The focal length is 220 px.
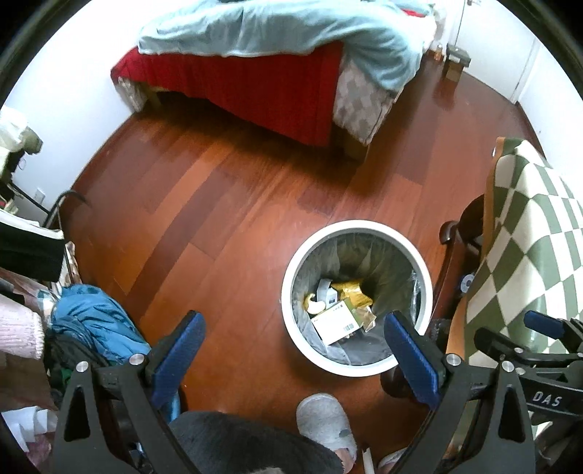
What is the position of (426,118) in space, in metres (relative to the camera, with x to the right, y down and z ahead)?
(0.684, -0.662, 0.856)

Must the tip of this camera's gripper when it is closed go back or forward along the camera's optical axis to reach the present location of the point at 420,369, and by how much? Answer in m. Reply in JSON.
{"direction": "back", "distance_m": 0.061}

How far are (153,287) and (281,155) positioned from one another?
663 millimetres

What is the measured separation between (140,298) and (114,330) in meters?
0.208

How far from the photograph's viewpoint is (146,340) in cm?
57.5

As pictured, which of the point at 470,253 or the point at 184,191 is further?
the point at 184,191

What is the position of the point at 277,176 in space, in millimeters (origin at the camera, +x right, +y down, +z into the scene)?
(-56, -250, 757)

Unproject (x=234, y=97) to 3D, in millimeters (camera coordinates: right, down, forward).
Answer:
(-215, -550, 664)

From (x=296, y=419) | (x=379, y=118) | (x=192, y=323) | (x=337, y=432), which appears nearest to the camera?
(x=192, y=323)

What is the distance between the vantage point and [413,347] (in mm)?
78

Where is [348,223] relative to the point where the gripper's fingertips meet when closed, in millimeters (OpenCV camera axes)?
(91, -74, 229)

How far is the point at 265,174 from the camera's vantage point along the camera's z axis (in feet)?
2.512

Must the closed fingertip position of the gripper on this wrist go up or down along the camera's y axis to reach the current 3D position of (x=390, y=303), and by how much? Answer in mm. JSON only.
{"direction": "down", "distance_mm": 81}

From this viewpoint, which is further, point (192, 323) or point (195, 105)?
point (195, 105)

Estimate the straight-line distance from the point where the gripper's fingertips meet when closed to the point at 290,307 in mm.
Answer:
197

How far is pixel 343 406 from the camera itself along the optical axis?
0.477 metres

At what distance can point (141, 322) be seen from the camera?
1.961 feet

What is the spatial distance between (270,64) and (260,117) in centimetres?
23.6

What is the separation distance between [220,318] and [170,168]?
0.686 m

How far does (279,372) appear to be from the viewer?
52.8cm

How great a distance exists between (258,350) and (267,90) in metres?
0.771

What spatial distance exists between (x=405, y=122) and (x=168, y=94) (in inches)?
59.90

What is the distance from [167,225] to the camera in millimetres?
724

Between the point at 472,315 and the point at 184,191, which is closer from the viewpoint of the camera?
the point at 472,315

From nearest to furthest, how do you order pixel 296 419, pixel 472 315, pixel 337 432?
pixel 472 315
pixel 337 432
pixel 296 419

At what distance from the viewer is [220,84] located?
0.630 m

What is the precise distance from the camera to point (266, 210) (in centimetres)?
70.9
